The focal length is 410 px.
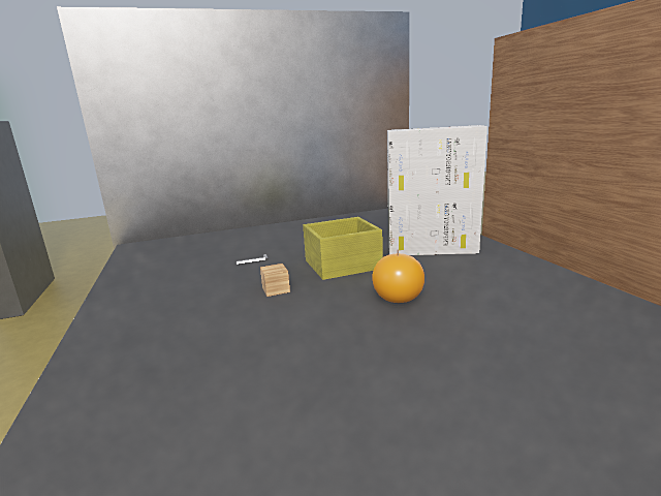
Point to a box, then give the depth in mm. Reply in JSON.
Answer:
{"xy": [436, 189], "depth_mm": 830}

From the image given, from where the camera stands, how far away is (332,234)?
2.891 feet

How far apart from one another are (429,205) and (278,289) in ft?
1.172

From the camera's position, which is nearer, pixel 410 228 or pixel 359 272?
pixel 359 272

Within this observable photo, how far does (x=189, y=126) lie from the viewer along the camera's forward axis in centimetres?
106.8

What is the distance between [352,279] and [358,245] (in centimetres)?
6.7

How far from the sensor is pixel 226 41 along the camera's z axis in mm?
1039

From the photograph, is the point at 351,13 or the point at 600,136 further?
the point at 351,13

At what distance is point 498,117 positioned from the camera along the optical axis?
51.23 inches

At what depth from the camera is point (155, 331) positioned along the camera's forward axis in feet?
2.049

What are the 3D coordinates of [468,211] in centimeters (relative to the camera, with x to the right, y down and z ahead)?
(28.3, -7.5, 83.9)

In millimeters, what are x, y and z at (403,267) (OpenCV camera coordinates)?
(113, 30, 632)

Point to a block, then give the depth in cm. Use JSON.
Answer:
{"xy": [275, 279], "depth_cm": 71.5}

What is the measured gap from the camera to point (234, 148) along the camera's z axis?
1.119 m

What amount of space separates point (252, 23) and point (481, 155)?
67.8cm

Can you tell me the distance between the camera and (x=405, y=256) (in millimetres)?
652

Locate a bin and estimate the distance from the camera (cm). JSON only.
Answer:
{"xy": [342, 248], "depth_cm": 77.4}

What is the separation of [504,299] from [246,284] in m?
0.457

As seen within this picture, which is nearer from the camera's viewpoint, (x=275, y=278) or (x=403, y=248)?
(x=275, y=278)

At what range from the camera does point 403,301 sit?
0.646 metres
